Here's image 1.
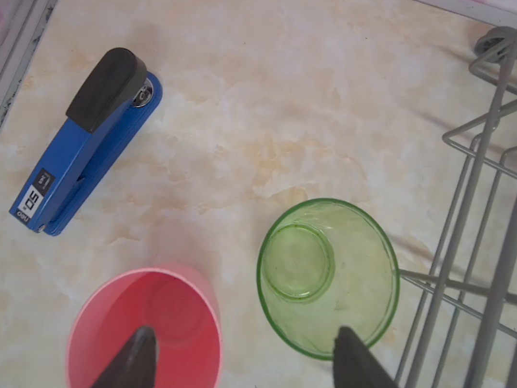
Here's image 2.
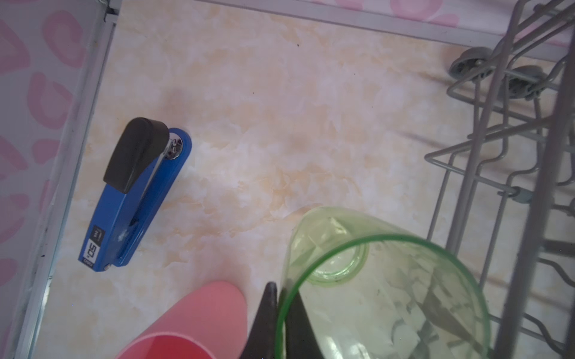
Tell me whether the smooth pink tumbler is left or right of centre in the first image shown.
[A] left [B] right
[A] left
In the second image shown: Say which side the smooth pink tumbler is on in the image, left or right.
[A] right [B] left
[B] left
